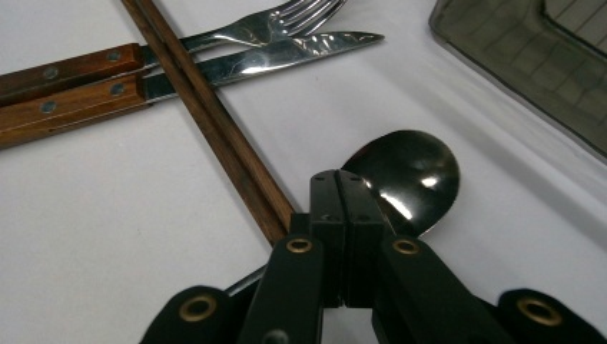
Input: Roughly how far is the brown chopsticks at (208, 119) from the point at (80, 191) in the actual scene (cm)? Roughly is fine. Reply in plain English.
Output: The 3D distance between the brown chopsticks at (208, 119) and the point at (80, 191) comes to 6 centimeters.
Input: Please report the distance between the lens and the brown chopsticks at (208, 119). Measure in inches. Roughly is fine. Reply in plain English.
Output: The brown chopsticks at (208, 119) appears at a camera distance of 5 inches.
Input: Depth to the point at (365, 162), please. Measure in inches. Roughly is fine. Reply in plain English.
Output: The distance from the camera to the point at (365, 162) is 4 inches.
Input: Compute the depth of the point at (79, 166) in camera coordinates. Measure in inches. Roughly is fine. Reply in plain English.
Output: The range from the camera to the point at (79, 166) is 5 inches.
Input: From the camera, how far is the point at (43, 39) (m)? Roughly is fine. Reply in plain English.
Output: The distance from the camera to the point at (43, 39) is 0.15 meters.
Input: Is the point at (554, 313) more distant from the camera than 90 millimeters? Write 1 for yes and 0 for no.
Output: 0
